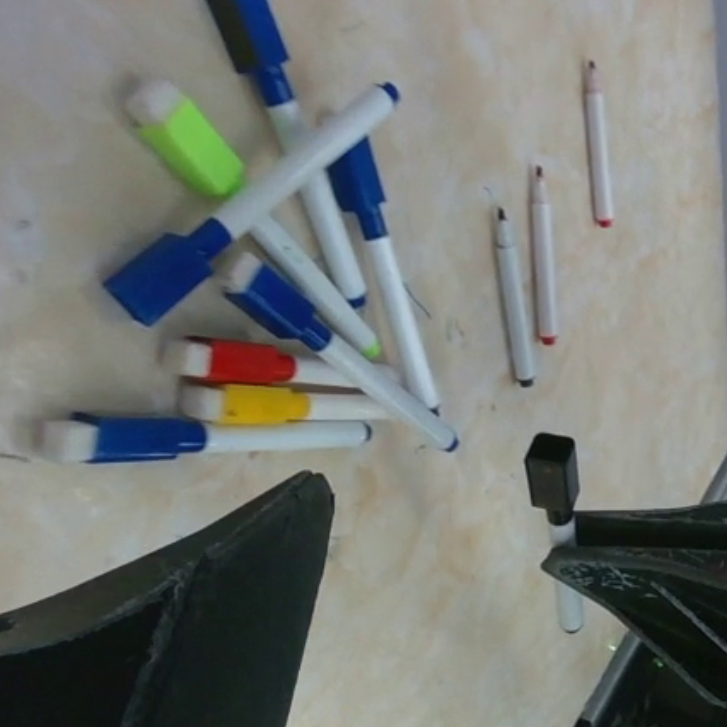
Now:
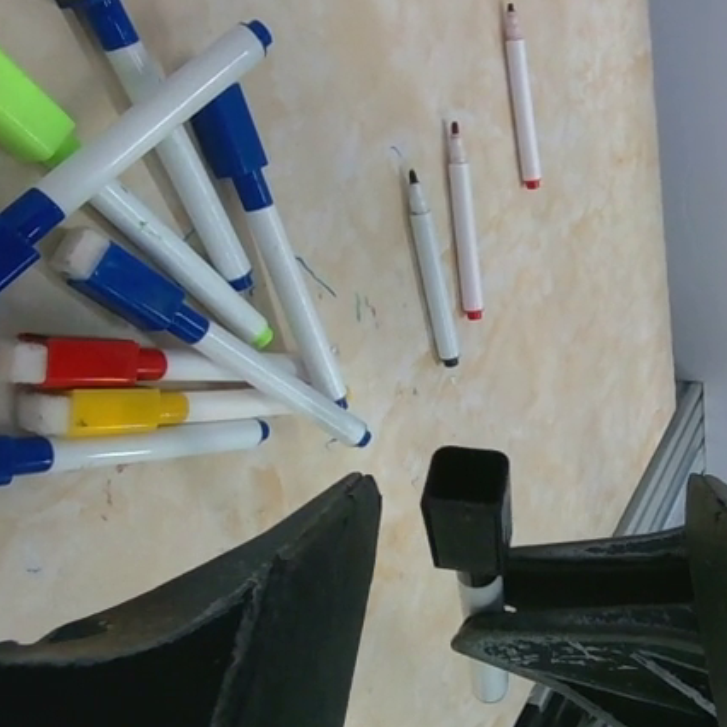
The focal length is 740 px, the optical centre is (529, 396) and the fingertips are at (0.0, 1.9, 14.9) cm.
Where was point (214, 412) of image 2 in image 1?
[329, 412]
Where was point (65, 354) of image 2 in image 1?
[223, 354]
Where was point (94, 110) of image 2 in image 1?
[258, 155]
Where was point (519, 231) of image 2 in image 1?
[591, 266]
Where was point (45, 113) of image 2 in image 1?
[222, 157]
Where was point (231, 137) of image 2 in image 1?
[358, 178]
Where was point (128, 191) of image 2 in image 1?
[276, 222]
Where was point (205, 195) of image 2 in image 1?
[334, 226]
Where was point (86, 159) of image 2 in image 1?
[249, 195]
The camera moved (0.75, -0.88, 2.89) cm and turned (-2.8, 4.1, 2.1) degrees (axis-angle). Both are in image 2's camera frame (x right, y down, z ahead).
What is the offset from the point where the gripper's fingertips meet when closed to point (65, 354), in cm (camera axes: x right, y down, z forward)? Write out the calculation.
Same point in image 1: (223, 354)
Lens distortion: small
Without the rotation = (223, 354) rotated by (2.8, -4.1, -2.1) degrees = (156, 328)
Parallax in x = 156 - 65 = 91 px
Pixels from centre = 156 - 529 = -373 px
Depth = (focal length · move right - pixels from centre · move ahead) / parallax = (740 · 0.75 - (-373) · 2.89) / 91 = (555 - (-1077.97)) / 91 = 1632.97 / 91 = 17.9 cm
Right of the camera = (x - centre x) · depth / focal length = (65 - 529) · 17.9 / 740 = -11.2 cm
Down from the camera = (y - centre y) · depth / focal length = (354 - 396) · 17.9 / 740 = -1.0 cm
From the fingertips = (right, down, depth) - fingertips = (-11.2, -1.0, 17.9) - (0.0, 1.9, 14.9) = (-11.2, -2.9, 3.0) cm
Between the fingers? no
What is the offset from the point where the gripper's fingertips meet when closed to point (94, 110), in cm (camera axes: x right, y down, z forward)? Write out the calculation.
Same point in image 1: (258, 155)
Lens distortion: small
Without the rotation = (258, 155) rotated by (2.8, -4.1, -2.1) degrees = (181, 118)
Parallax in x = 181 - 94 = 87 px
Pixels from centre = 181 - 529 = -348 px
Depth = (focal length · move right - pixels from centre · move ahead) / parallax = (740 · 0.75 - (-348) · 2.89) / 87 = (555 - (-1005.72)) / 87 = 1560.72 / 87 = 17.9 cm
Right of the camera ≈ -10.7 cm
Down from the camera ≈ -7.0 cm
From the fingertips = (right, down, depth) - fingertips = (-10.7, -7.0, 17.9) - (0.0, 1.9, 14.9) = (-10.7, -8.9, 3.0) cm
Between the fingers? no
